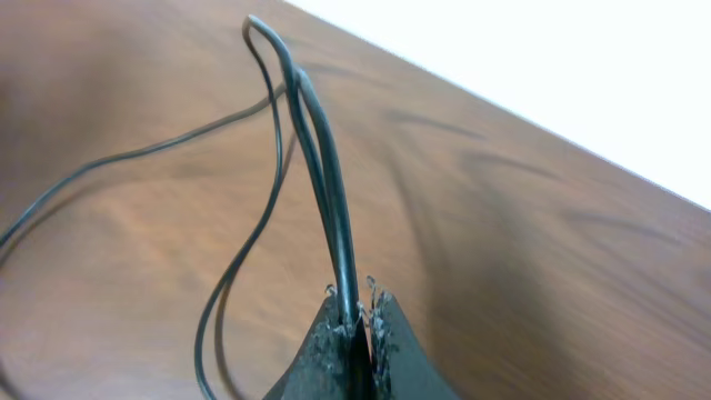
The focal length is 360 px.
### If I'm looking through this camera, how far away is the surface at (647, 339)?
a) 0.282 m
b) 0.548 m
a) 0.282 m

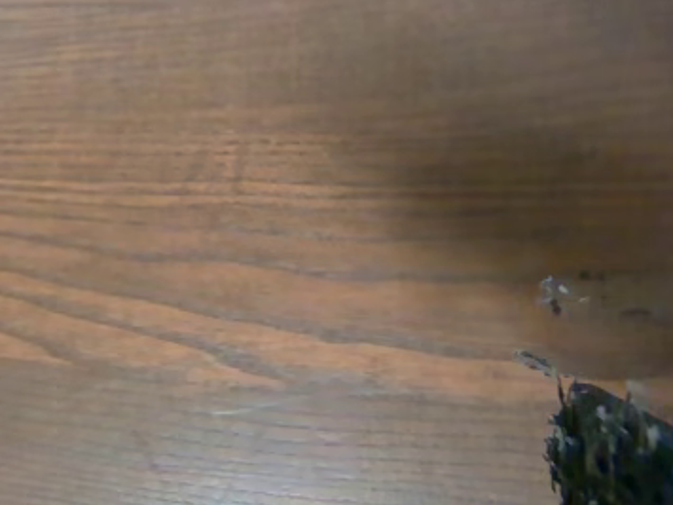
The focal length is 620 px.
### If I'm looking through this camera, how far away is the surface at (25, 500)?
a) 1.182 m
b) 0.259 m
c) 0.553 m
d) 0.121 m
b) 0.259 m

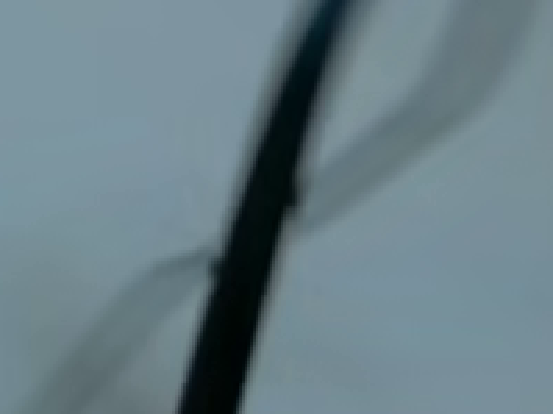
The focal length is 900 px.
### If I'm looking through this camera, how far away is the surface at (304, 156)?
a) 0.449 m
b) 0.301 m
a) 0.449 m

